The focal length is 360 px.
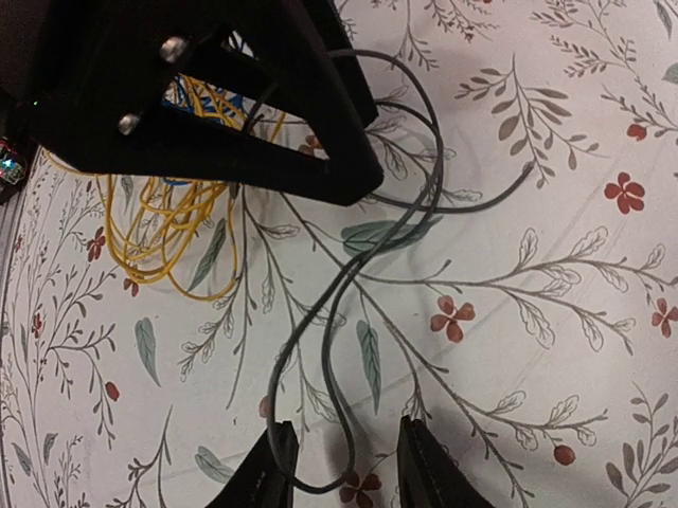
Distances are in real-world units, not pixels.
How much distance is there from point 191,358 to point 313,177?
89 mm

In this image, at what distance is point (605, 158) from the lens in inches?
4.18

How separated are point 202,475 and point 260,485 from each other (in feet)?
0.230

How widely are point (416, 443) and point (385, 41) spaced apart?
16.8cm

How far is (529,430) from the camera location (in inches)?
3.50

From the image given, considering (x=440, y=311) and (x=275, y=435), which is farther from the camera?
(x=440, y=311)

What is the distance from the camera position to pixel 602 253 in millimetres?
98

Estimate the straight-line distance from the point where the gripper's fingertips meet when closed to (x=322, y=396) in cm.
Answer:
2.0

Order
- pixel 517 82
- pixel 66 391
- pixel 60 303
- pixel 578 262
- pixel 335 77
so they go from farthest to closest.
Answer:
1. pixel 60 303
2. pixel 66 391
3. pixel 517 82
4. pixel 578 262
5. pixel 335 77

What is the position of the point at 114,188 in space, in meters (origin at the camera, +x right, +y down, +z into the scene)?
(-0.132, -0.037, 0.181)

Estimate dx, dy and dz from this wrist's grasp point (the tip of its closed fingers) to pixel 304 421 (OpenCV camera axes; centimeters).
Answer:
(-1.3, 0.4, 1.7)

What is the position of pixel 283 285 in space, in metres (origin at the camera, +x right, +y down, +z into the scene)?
(-0.020, 0.012, 0.128)

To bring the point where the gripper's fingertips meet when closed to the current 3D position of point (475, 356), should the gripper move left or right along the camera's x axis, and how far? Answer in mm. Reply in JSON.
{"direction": "right", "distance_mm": 40}

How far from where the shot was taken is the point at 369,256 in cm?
12.2

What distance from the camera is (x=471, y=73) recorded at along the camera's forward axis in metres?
0.134

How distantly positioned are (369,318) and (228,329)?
0.054 m

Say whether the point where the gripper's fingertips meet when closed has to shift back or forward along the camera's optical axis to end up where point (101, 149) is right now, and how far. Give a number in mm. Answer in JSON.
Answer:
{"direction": "back", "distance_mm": 28}

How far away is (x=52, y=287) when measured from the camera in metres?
0.175

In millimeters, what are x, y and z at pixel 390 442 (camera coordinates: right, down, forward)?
(15, 59, 100)

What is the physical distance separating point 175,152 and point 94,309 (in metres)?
0.131

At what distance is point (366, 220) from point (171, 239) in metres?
0.089

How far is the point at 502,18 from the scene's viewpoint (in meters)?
0.140

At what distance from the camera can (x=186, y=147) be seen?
0.252 ft

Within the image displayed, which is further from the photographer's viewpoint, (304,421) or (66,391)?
(66,391)

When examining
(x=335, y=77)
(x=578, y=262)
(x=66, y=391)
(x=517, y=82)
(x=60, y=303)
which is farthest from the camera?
(x=60, y=303)

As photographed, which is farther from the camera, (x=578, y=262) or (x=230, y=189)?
(x=230, y=189)

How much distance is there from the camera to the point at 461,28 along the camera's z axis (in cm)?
14.5
